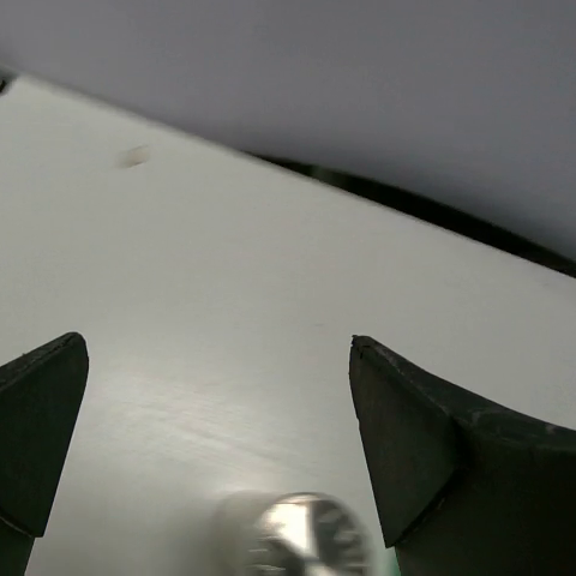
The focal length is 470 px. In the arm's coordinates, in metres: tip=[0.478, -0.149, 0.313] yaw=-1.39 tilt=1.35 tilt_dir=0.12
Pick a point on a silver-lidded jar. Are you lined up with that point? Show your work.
Silver-lidded jar: pixel (270, 534)
Where the gripper would land if lowered straight down: (146, 456)
Offset right in the image ≈ 0.061 m
Offset up in the image ≈ -0.057 m
Image right, in the arm's axes = (cos(yaw), sin(yaw)) = (cos(-1.39), sin(-1.39)) = (0.180, -0.984)
Image up, in the arm's axes = (-sin(yaw), cos(yaw)) = (0.984, 0.180)
Move = offset right * image right + offset up * image up = 0.061 * (0.180, -0.984) + (-0.057) * (0.984, 0.180) = (-0.045, -0.070) m
Target = tip + move = (0.478, -0.149) + (-0.045, -0.070) = (0.433, -0.219) m
Length of the move = sqrt((-0.045)^2 + (-0.070)^2) = 0.083 m
Lined up (within 0.02 m)? 0.083 >= 0.02, so no
